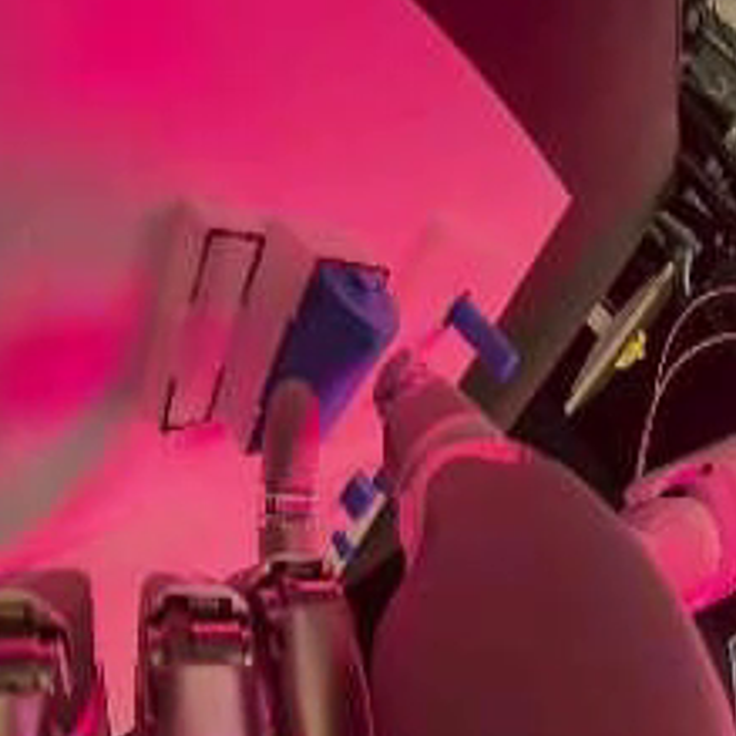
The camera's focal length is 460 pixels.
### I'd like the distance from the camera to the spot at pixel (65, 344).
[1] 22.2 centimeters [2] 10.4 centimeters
[2] 10.4 centimeters

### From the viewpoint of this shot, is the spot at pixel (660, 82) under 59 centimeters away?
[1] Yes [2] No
[1] Yes

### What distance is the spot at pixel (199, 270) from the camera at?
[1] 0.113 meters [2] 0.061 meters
[1] 0.113 meters

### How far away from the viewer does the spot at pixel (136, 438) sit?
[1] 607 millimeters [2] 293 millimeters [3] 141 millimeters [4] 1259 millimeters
[3] 141 millimeters

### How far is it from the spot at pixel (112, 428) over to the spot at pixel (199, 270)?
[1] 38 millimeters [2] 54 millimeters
[2] 54 millimeters

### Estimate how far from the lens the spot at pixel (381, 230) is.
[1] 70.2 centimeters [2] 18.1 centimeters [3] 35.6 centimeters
[2] 18.1 centimeters

